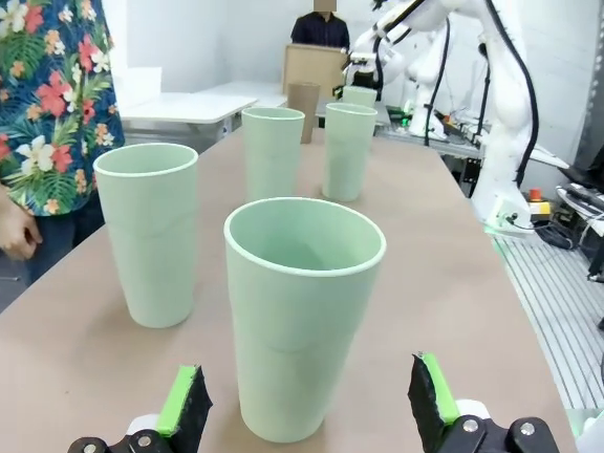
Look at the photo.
Query: How far should the jaws open to grab the green cup?
1: 7.3 cm
2: 10.3 cm
Result: 1: 7.3 cm
Query: Range to the green cup?
1: 18.0 cm
2: 9.9 cm
3: 33.0 cm
Result: 1: 18.0 cm
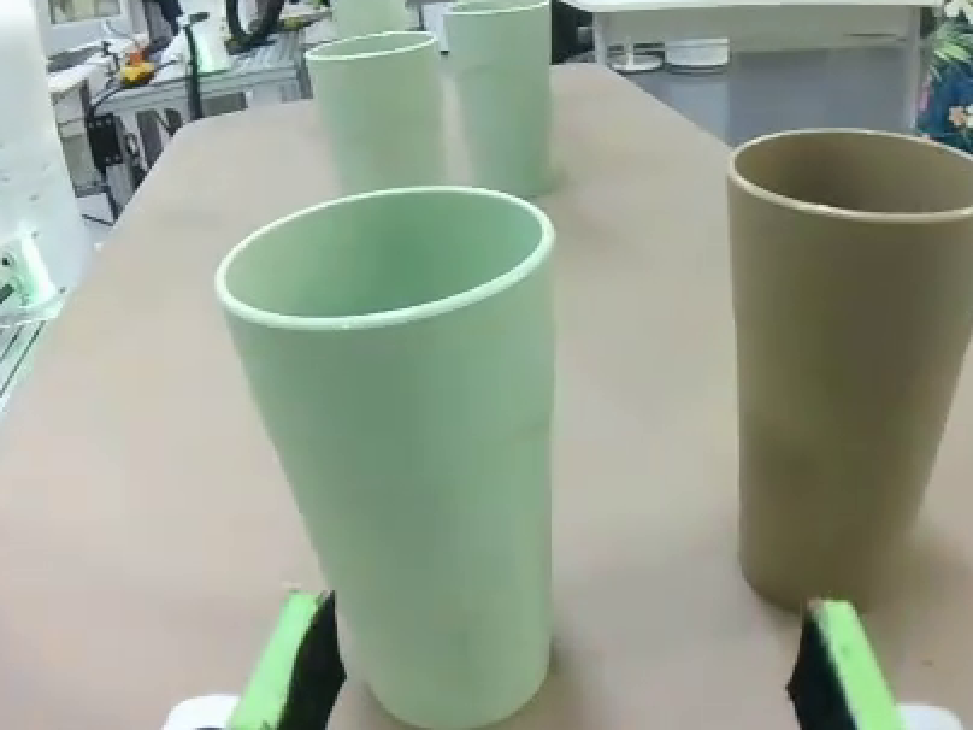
Query: Range to the brown cup at [861, 357]?
1: 23.6 cm
2: 45.6 cm
Result: 1: 23.6 cm
